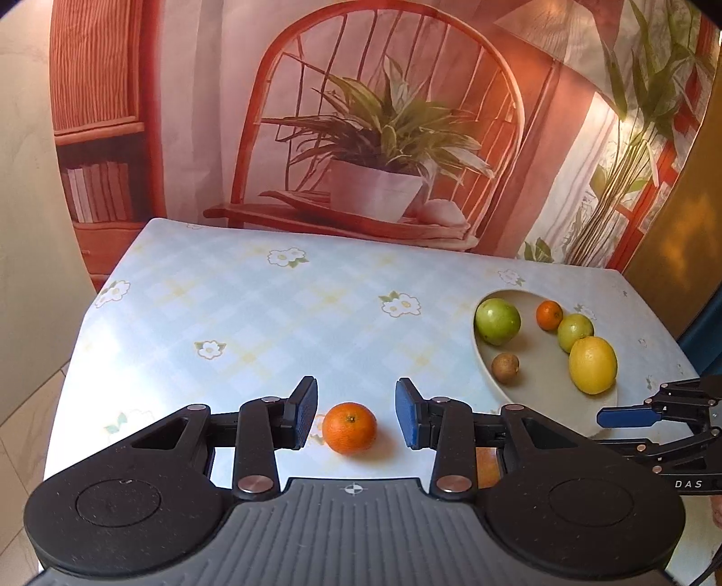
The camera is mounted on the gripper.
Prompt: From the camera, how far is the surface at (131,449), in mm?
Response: 62 mm

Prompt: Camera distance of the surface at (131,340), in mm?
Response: 250 mm

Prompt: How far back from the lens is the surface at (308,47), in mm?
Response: 326 mm

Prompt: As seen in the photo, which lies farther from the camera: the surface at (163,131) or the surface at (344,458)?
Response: the surface at (163,131)

